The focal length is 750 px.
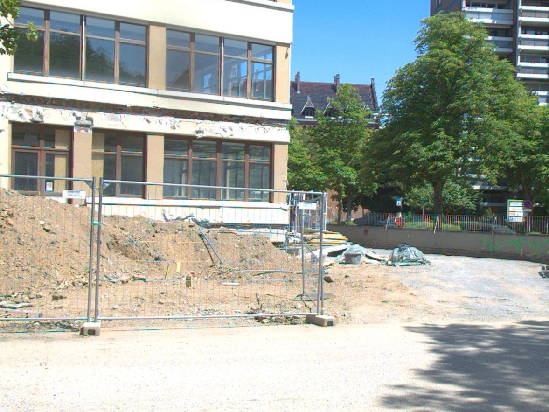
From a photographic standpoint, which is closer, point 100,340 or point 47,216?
point 100,340

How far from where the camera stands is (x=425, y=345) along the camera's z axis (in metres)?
9.80

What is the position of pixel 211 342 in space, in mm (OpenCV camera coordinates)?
(-820, 1692, 9797)

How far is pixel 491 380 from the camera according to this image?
24.8 feet

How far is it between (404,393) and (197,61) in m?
32.9

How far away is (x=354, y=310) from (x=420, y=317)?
1246 mm

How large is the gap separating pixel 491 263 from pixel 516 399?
22.8 metres

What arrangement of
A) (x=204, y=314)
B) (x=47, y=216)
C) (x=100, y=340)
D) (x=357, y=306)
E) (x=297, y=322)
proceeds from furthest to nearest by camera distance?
(x=47, y=216) > (x=357, y=306) > (x=204, y=314) > (x=297, y=322) > (x=100, y=340)

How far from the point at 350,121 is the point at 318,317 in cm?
4227

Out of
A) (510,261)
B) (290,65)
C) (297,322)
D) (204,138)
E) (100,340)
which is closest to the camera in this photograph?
(100,340)

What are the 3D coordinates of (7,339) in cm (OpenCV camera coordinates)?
(-334, 160, 962)

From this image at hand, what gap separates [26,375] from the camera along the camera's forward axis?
7.64m

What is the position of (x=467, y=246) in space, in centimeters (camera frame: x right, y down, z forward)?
(938, 187, 3621)

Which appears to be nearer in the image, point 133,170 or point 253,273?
point 253,273

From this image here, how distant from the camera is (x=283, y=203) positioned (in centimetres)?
3364

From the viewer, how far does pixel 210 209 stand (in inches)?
1259

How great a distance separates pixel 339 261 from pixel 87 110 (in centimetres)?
1116

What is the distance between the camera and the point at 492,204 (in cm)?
7814

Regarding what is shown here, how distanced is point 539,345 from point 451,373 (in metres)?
2.62

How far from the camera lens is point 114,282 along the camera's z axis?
16462 mm

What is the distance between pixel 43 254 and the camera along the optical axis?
15.8 metres

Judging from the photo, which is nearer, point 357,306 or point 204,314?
point 204,314

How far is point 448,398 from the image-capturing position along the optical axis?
6.82 meters
